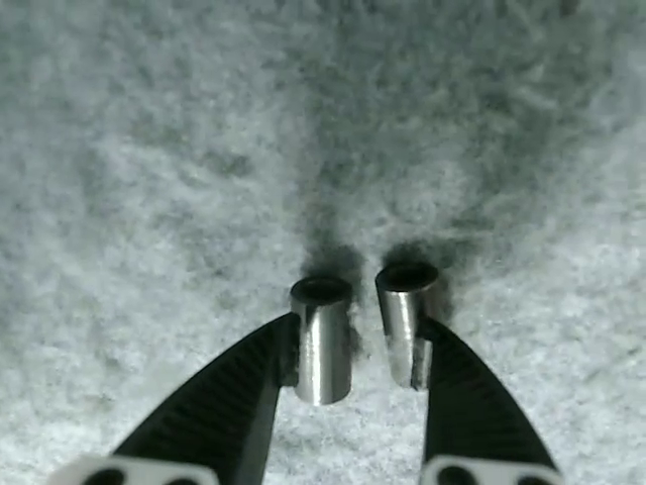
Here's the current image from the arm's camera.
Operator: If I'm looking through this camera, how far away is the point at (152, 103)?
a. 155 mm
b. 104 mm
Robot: b.
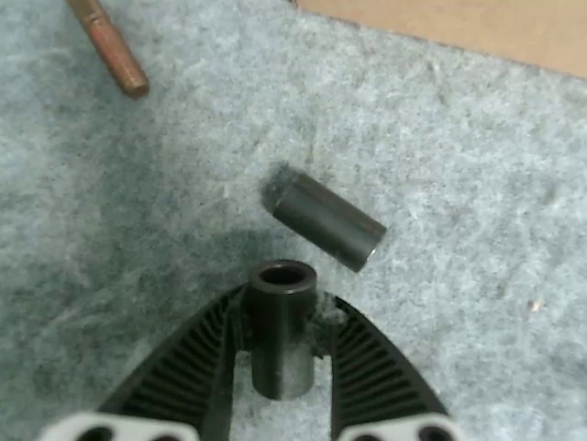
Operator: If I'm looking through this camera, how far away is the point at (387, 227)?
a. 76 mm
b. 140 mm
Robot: b.
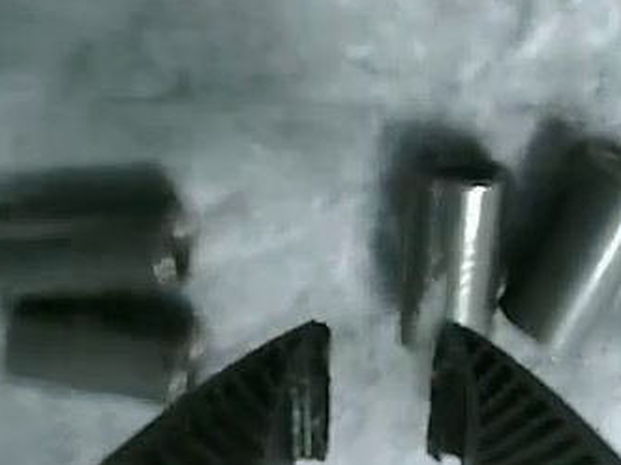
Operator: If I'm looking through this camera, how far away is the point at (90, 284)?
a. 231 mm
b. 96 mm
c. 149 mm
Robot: c.
